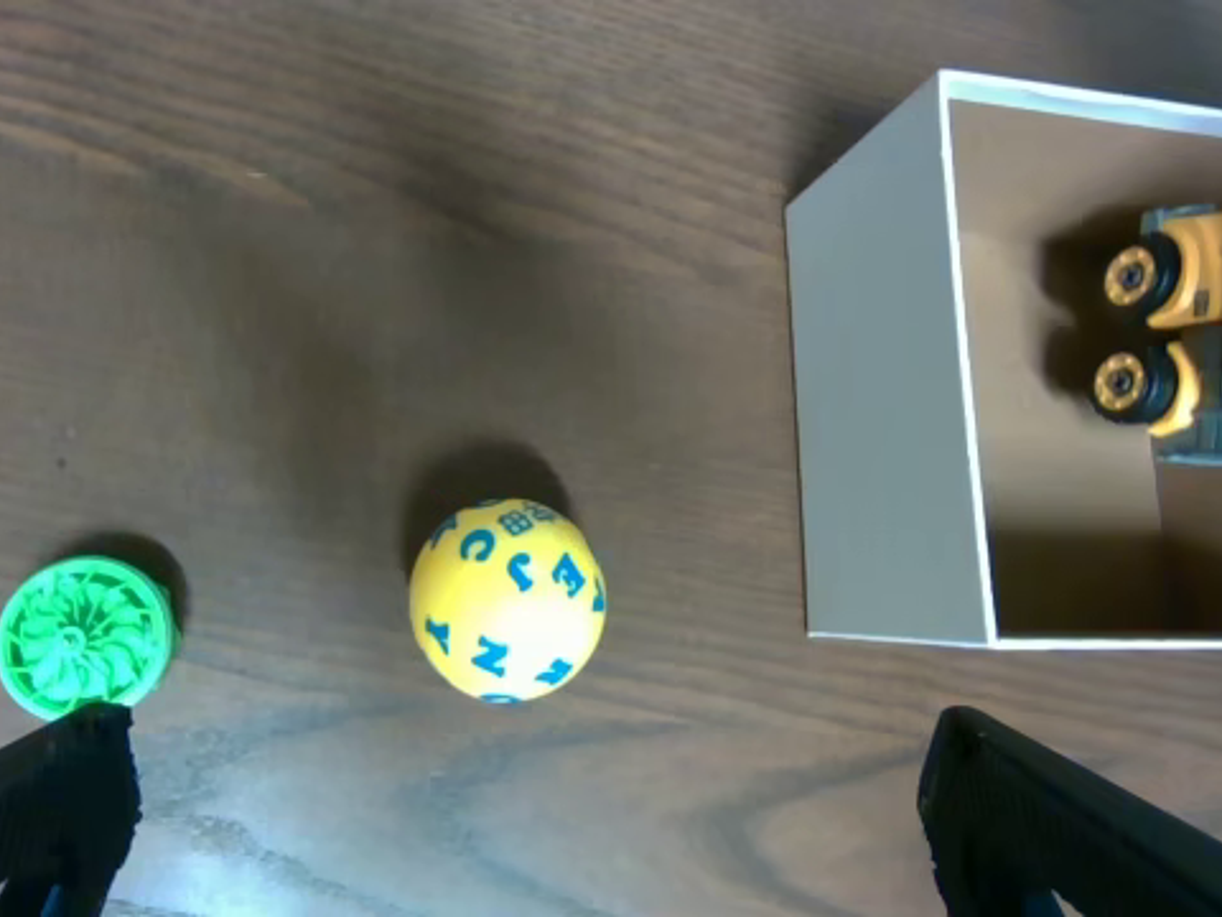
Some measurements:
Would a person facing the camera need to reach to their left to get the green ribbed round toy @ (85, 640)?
No.
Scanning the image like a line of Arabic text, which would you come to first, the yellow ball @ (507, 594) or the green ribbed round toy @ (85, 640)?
The yellow ball.
